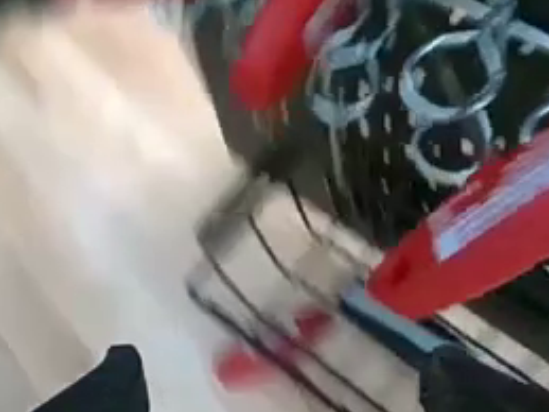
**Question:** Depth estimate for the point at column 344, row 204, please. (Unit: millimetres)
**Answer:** 405 mm

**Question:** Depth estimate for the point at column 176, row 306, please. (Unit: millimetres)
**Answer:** 439 mm

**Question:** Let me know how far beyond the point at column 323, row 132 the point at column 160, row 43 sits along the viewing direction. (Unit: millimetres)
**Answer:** 197 mm

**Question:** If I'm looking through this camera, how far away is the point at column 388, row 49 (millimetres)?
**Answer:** 263 mm

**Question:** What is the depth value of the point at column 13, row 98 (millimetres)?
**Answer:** 549 mm

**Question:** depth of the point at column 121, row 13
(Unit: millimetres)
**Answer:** 577 mm

